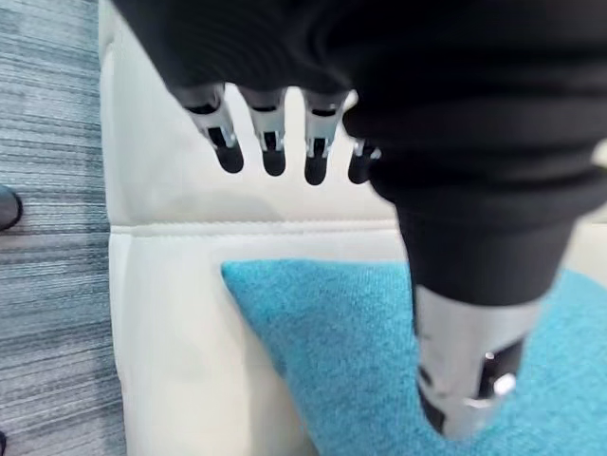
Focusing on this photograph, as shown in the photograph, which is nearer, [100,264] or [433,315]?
[433,315]

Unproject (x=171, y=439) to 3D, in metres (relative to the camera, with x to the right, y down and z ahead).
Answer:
(-0.090, 0.131, 0.185)

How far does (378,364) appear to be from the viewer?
142 millimetres

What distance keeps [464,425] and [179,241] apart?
17.8 cm

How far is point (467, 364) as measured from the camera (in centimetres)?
6.3

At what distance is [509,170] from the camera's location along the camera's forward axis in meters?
0.04

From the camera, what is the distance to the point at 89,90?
452 mm

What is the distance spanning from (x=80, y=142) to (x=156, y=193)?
38.4 cm

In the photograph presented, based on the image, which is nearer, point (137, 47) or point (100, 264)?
point (137, 47)

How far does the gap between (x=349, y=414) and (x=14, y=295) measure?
1.711ft

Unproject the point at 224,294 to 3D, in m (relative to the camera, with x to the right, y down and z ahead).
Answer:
(-0.059, 0.039, 0.193)

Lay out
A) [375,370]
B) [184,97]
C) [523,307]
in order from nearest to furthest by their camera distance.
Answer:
[523,307], [184,97], [375,370]

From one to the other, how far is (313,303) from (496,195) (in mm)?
156

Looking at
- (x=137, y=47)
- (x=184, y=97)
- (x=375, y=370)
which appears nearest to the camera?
(x=184, y=97)

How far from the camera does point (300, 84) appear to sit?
70 mm

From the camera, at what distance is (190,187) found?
0.617 ft

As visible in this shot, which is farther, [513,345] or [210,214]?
[210,214]

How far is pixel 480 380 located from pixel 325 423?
96mm

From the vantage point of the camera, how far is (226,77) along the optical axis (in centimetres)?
7.2

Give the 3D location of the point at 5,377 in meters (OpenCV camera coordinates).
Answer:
(-0.440, 0.203, 0.402)

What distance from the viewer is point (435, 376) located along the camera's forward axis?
0.226ft

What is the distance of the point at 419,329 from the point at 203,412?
17.6cm

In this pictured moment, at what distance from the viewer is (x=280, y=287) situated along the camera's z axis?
19.5cm
